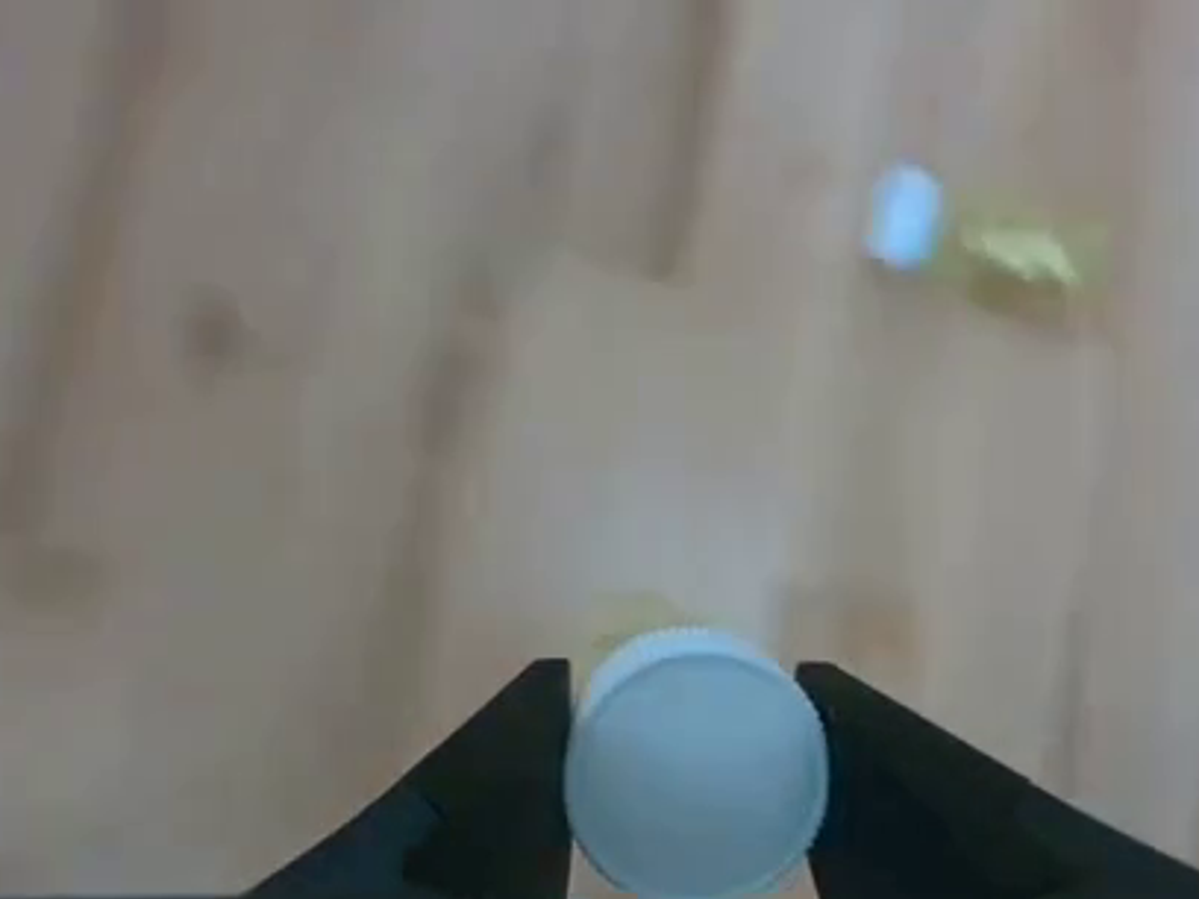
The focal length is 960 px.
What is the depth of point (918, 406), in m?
0.279
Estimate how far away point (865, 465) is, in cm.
27.5
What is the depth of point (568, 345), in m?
0.271
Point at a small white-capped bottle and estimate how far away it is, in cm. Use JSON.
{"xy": [697, 771], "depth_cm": 8.9}
